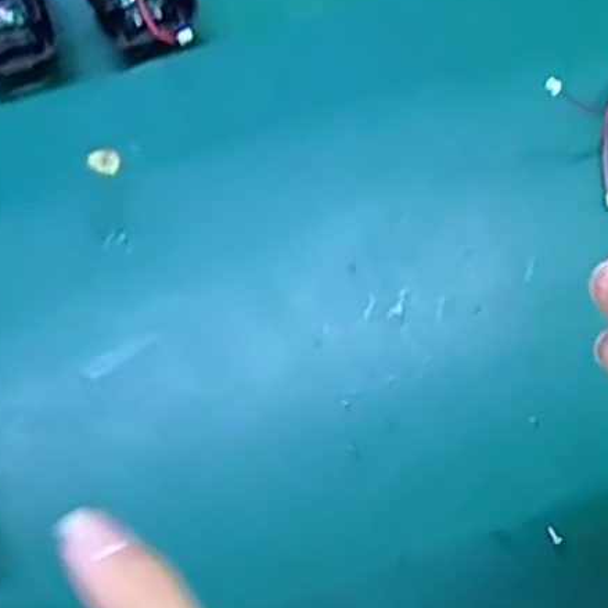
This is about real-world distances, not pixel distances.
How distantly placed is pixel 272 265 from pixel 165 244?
0.044m

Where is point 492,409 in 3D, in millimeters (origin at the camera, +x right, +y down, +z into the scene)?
(71, 40, 328)

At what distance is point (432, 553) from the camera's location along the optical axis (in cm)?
31.5

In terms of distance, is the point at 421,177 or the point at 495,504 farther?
the point at 421,177

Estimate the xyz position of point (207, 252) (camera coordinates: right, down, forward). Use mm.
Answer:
(-39, -20, 358)

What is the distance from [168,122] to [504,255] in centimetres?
14.9

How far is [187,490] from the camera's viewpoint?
321mm

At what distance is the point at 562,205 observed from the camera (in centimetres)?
36.2

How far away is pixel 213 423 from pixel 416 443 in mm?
77

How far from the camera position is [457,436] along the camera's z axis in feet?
1.070

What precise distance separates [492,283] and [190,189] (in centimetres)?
12.7

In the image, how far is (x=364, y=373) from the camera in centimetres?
33.9

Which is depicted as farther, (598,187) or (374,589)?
(598,187)

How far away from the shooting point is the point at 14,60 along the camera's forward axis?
0.394 meters

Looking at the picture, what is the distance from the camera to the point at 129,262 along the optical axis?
1.183 ft

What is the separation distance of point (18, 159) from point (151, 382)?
121 mm

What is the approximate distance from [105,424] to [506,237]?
17.4 centimetres

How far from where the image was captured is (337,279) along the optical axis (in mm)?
353

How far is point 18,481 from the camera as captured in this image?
1.089ft

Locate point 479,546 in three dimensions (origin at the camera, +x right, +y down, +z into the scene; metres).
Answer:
(0.066, 0.090, 0.317)

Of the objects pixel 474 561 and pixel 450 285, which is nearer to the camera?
pixel 474 561
